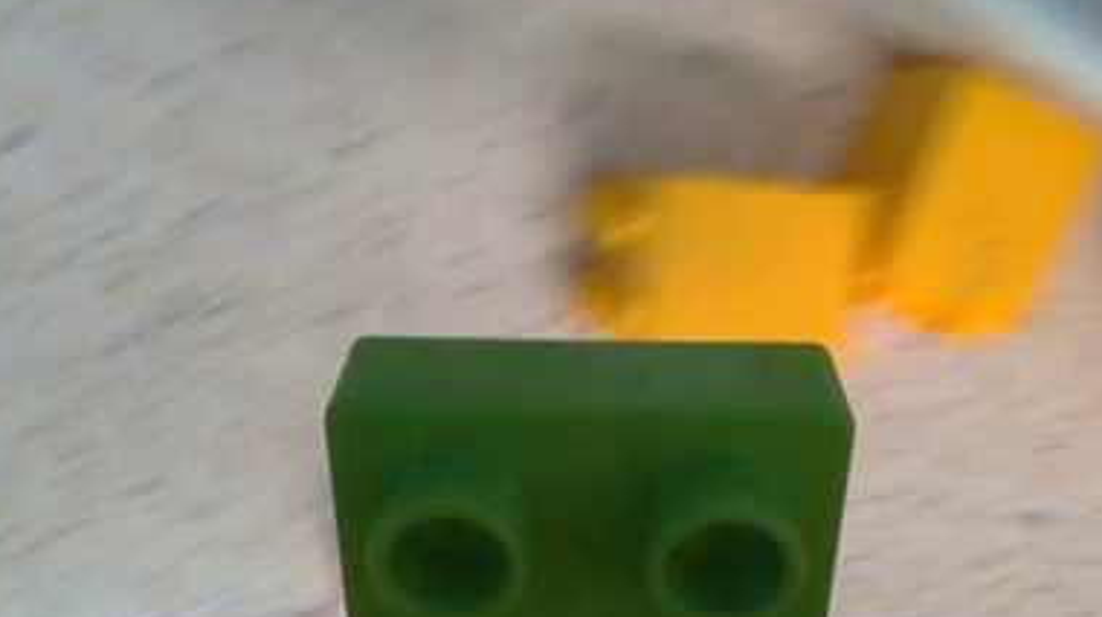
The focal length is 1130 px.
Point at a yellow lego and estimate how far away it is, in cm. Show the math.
Position in the image: (984, 169)
Edges: (854, 150), (1058, 248)
Size in pixels = √((1058 - 854)² + (248 - 150)²) = 226 px
Actual size ≈ 4.0 cm
Distance from the camera = focal length · actual size / size in pixels = 1130 · 4.0 / 226 = 20.0 cm
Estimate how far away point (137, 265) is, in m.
0.189
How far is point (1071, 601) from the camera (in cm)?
25.4
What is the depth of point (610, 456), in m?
0.067
